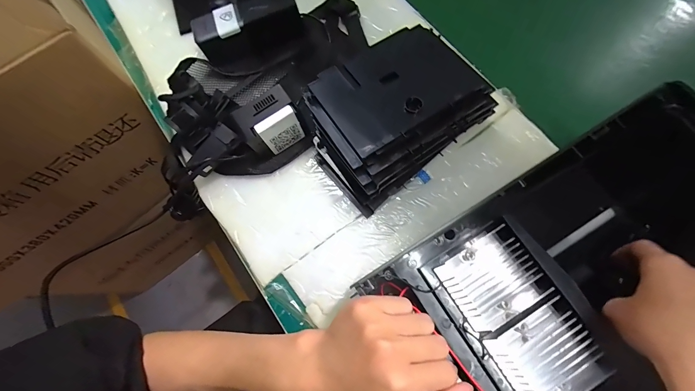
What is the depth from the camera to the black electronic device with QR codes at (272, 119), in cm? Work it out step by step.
Edge pixels: (255, 98), (286, 149)
True span across the view ≈ 7.8 cm
Span in the image = √((286 − 255)² + (149 − 98)²) = 60 px
Focal length ≈ 300 px
Distance = focal length × true span / span in the image = 300 × 7.8 / 60 = 39.0 cm
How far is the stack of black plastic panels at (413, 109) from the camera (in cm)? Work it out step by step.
Edge pixels: (322, 168), (459, 55)
True span across the view ≈ 22.6 cm
Span in the image = √((459 − 322)² + (168 − 55)²) = 178 px
Distance = focal length × true span / span in the image = 300 × 22.6 / 178 = 38.1 cm
